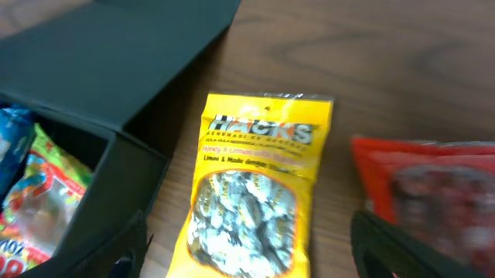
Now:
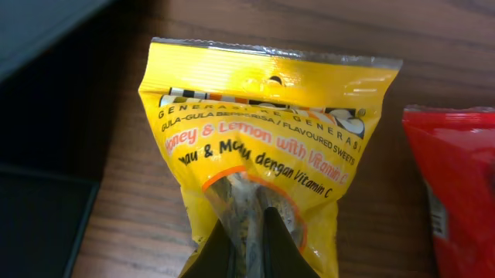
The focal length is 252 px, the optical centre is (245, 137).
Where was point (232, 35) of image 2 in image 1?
[259, 78]
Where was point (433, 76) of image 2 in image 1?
[389, 117]
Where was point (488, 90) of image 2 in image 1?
[426, 130]
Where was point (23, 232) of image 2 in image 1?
[138, 176]
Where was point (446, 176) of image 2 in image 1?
[371, 178]
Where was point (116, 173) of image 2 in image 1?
[180, 156]
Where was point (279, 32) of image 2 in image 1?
[289, 79]
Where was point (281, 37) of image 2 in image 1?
[290, 82]
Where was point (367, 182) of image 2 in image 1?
[331, 180]
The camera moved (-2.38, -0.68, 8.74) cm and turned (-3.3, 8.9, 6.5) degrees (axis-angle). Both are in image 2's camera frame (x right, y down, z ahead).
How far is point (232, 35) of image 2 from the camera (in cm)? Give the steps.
Same point in image 1: (259, 78)
Lens distortion: small
Corrected for the turn = (259, 78) rotated by (3.3, -8.9, -6.5) degrees = (212, 63)
Parallax in y = 63 - 35 = 28 px
Pixels from centre = 63 - 137 = -74 px
Depth = (focal length × move down - pixels from centre × move ahead) / parallax = (252 × (-0.68) - (-74) × 8.74) / 28 = (-171.36 - (-646.76)) / 28 = 475.4 / 28 = 17.0 cm
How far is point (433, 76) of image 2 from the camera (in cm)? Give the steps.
Same point in image 1: (389, 117)
Lens distortion: small
Corrected for the turn = (389, 117) rotated by (3.3, -8.9, -6.5) degrees = (338, 91)
Parallax in x = 338 - 433 = -95 px
Pixels from centre = 338 - 245 = 93 px
Depth = (focal length × move right - pixels from centre × move ahead) / parallax = (252 × (-2.38) - 93 × 8.74) / (-95) = (-599.76 - 812.82) / (-95) = -1412.58 / (-95) = 14.9 cm
